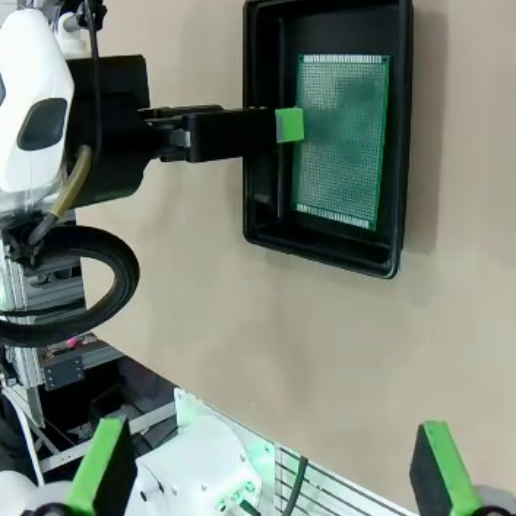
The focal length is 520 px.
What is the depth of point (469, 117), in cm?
28.7
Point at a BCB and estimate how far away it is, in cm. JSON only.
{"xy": [341, 138], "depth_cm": 35.8}
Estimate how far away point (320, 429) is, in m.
0.44
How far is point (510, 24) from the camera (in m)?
0.25
